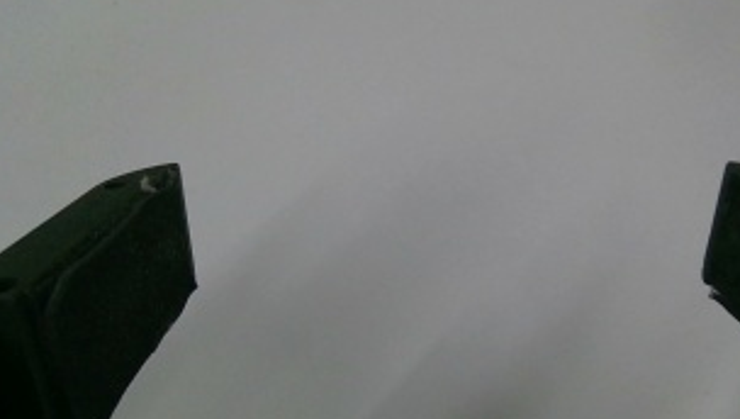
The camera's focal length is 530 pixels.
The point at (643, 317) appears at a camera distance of 5.9 inches.
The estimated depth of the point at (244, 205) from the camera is 7.2 inches.
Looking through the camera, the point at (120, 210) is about 3.1 inches away.
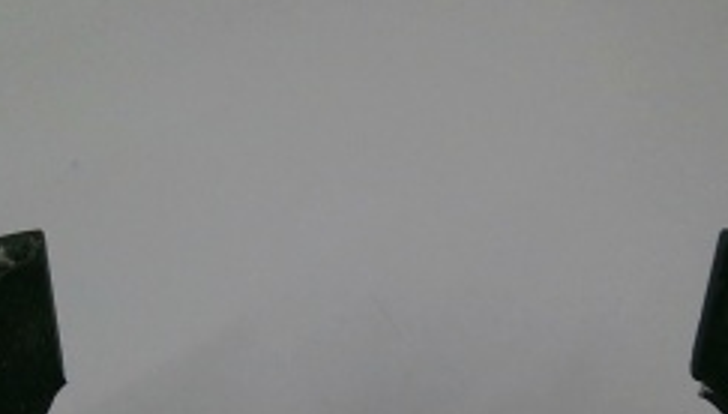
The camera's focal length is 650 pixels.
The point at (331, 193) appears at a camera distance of 8.7 inches.
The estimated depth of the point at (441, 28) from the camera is 12.5 inches.
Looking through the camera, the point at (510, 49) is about 12.0 inches away.
